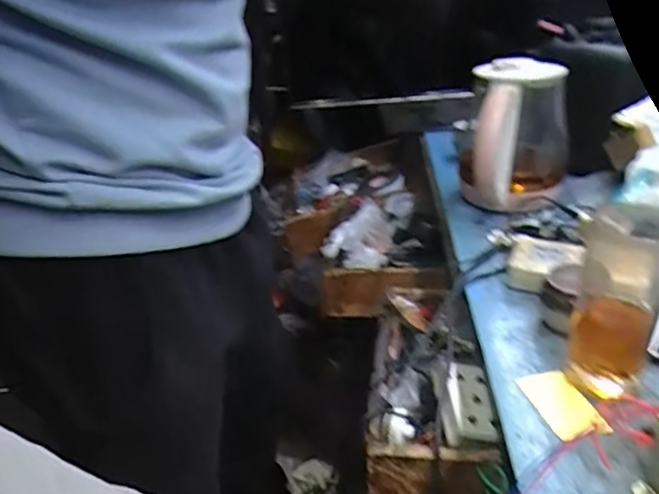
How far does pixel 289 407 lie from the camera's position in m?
1.141

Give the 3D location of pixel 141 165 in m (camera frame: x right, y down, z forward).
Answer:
(-0.147, -0.064, 0.448)

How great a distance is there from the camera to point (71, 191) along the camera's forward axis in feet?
1.390

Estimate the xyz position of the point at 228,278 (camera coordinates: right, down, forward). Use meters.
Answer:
(-0.110, 0.035, 0.622)

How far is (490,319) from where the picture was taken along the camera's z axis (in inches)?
23.47

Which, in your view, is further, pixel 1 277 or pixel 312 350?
pixel 312 350

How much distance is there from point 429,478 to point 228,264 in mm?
292

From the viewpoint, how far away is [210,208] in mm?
515

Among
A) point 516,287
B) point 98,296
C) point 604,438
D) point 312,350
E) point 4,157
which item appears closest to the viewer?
point 4,157

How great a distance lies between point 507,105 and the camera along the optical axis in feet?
2.406

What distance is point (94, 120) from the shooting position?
395 mm

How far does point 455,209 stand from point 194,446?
1.599ft

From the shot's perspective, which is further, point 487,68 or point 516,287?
point 487,68

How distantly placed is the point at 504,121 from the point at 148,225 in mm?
478

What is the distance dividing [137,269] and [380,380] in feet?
0.967

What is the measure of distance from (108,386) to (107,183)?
0.671 feet

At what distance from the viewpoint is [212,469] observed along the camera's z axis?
1.970ft

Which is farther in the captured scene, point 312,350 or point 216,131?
point 312,350

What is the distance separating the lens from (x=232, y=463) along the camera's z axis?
1.156 meters

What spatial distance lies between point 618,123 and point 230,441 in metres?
0.888

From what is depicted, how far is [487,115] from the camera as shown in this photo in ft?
2.394

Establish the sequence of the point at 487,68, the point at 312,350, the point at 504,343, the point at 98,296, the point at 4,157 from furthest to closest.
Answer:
the point at 312,350 → the point at 487,68 → the point at 504,343 → the point at 98,296 → the point at 4,157

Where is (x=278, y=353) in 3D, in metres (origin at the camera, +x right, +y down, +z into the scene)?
(-0.094, 0.198, 1.067)
